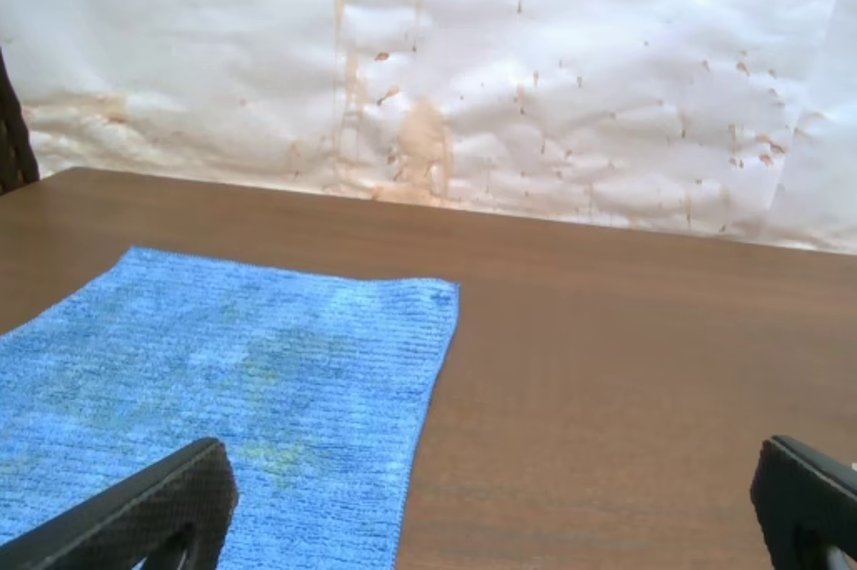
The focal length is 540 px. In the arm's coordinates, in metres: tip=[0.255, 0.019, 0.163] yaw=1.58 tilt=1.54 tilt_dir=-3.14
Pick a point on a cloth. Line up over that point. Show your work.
Cloth: pixel (209, 385)
Going straight down, the gripper lands: below the picture
Offset right in the picture ~ -0.169 m
Offset up in the picture ~ 0.188 m
Picture right, in the arm's axes = (cos(yaw), sin(yaw)) = (cos(1.58), sin(1.58)) = (-0.009, 1.000)
Picture up, in the arm's axes = (-sin(yaw), cos(yaw)) = (-1.000, -0.009)
Move = offset right * picture right + offset up * picture up = -0.169 * (-0.009, 1.000) + 0.188 * (-1.000, -0.009) = (-0.186, -0.171) m
Target = tip + move = (0.255, 0.019) + (-0.186, -0.171) = (0.069, -0.152) m
Length of the move = sqrt((-0.186)**2 + (-0.171)**2) = 0.253 m
Lined up to begin with (within 0.02 m)? 0.253 >= 0.02, so no
